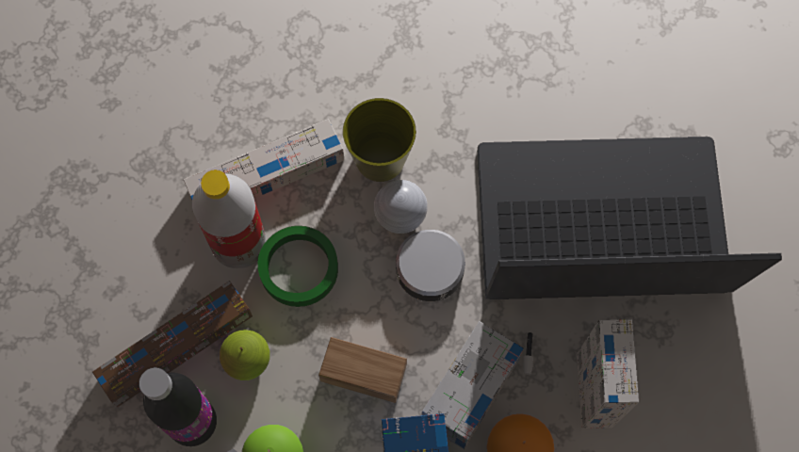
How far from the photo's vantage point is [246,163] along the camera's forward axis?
1474 millimetres

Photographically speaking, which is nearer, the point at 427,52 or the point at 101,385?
the point at 101,385

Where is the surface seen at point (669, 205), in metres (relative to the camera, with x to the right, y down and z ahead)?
(0.341, -0.026, 1.483)

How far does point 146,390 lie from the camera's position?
1.18 meters

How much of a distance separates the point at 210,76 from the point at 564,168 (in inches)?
18.91

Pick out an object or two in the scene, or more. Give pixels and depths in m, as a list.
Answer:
- box (473, 382): 1.345 m

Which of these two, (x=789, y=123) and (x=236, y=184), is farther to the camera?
(x=789, y=123)

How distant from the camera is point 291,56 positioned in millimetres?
1565

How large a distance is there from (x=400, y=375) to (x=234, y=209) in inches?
10.96

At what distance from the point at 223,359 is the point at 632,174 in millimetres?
563

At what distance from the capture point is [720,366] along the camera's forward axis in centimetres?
142.9

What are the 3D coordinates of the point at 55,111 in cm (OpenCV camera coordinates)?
(-45.1, -15.0, 153.8)

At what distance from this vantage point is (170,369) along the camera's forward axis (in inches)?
55.74

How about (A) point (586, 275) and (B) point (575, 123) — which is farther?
(B) point (575, 123)

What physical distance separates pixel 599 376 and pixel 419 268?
0.891ft

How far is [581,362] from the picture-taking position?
1396mm

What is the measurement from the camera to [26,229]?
4.870ft

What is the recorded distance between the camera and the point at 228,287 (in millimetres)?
1421
